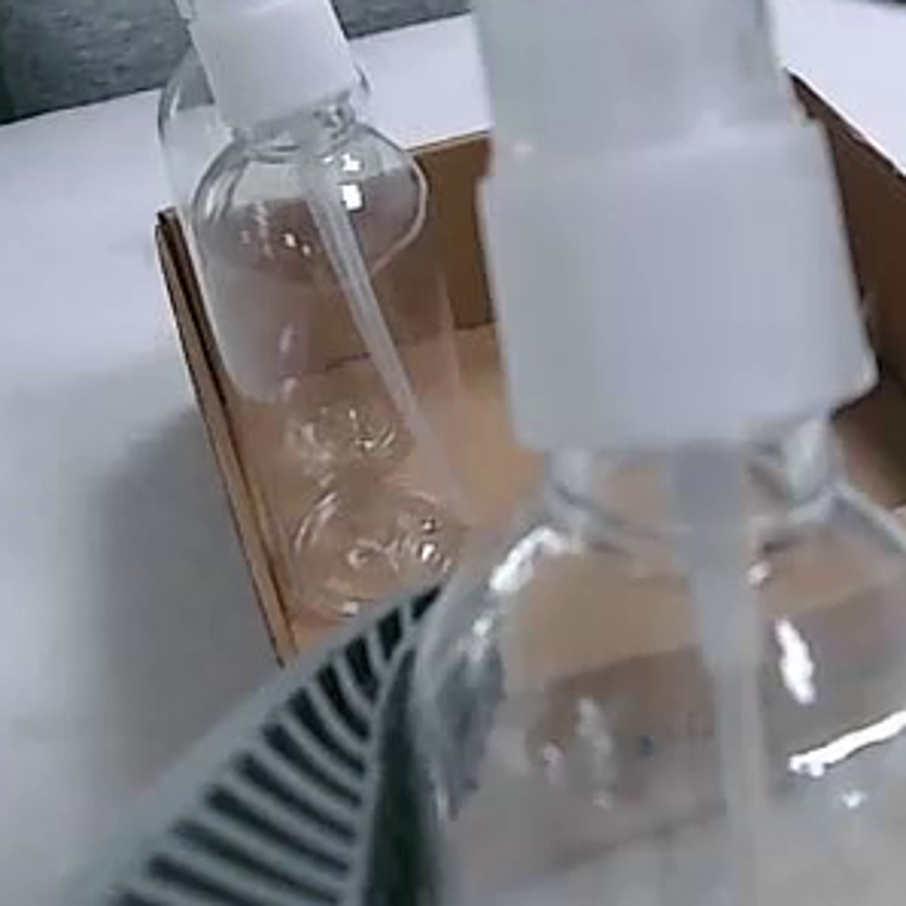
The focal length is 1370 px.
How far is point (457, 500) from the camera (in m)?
0.292
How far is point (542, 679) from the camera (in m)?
0.129
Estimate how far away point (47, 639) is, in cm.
27.7
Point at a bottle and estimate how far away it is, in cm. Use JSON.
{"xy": [326, 305], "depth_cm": 23.7}
